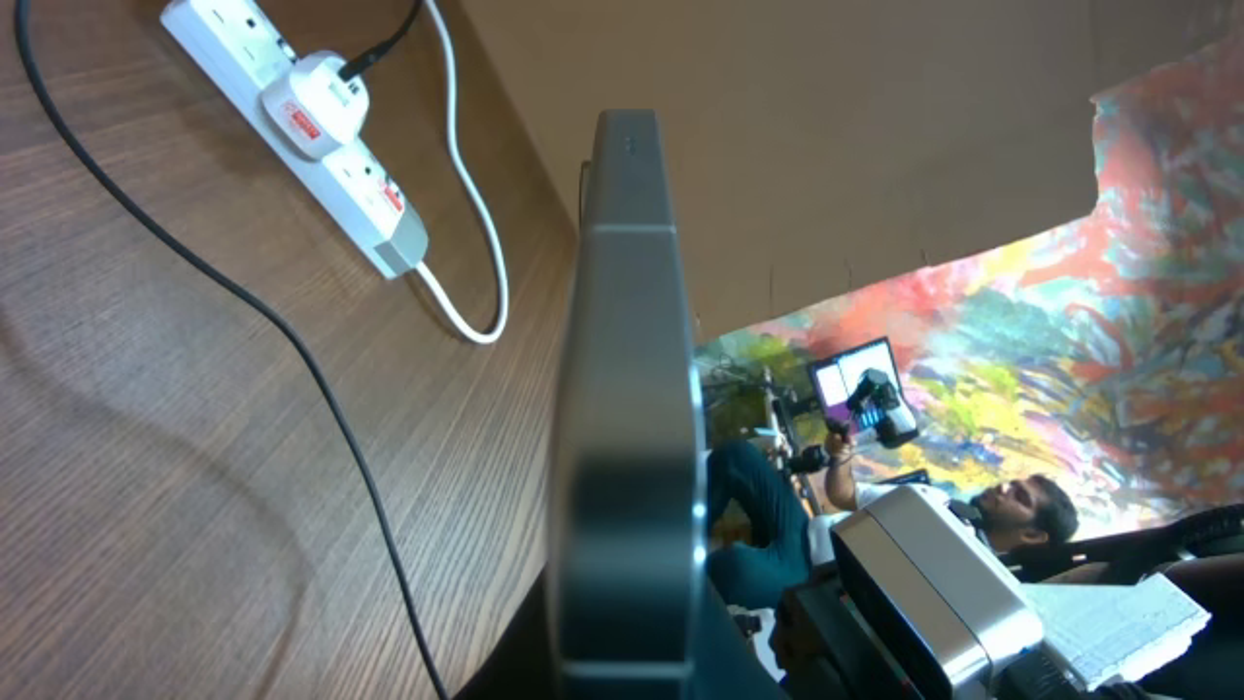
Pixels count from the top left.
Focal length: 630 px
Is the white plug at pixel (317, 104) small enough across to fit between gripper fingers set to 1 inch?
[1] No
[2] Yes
[1] No
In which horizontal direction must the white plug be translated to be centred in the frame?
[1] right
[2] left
[1] right
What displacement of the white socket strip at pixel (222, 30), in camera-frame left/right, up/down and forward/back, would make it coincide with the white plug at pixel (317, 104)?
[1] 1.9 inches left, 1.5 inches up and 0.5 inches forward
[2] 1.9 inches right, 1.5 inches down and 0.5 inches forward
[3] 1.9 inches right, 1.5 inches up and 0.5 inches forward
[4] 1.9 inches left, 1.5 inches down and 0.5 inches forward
[2] 1.9 inches right, 1.5 inches down and 0.5 inches forward
